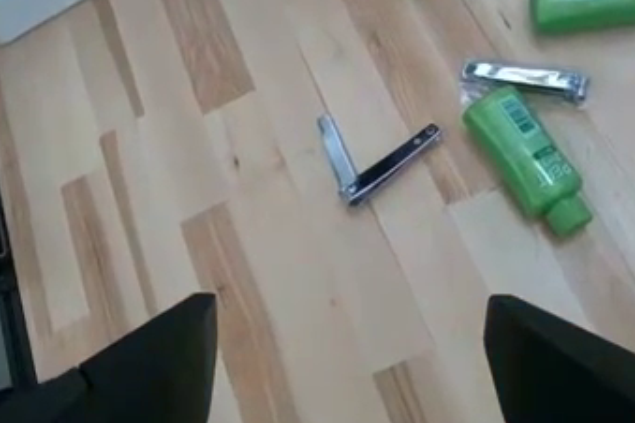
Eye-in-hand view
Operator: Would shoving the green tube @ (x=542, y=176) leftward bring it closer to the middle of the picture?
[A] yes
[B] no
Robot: A
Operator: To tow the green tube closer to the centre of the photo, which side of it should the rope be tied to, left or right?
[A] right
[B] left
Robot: B
